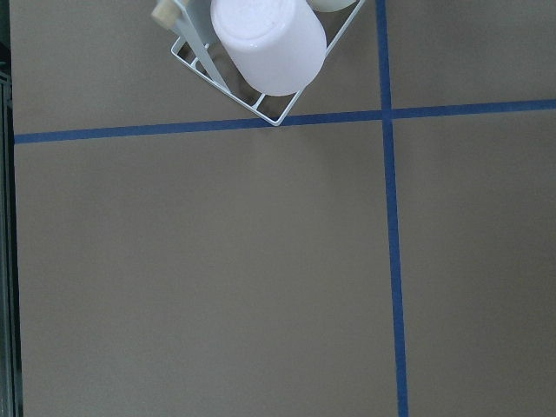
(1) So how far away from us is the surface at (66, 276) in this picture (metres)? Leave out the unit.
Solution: 0.430
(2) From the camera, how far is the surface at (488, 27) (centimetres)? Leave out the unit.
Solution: 40.2
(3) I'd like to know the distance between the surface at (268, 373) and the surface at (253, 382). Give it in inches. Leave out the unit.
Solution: 0.7
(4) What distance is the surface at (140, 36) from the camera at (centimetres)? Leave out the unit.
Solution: 43.0
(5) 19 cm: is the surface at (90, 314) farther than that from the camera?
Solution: yes
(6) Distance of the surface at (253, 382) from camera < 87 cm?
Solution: yes
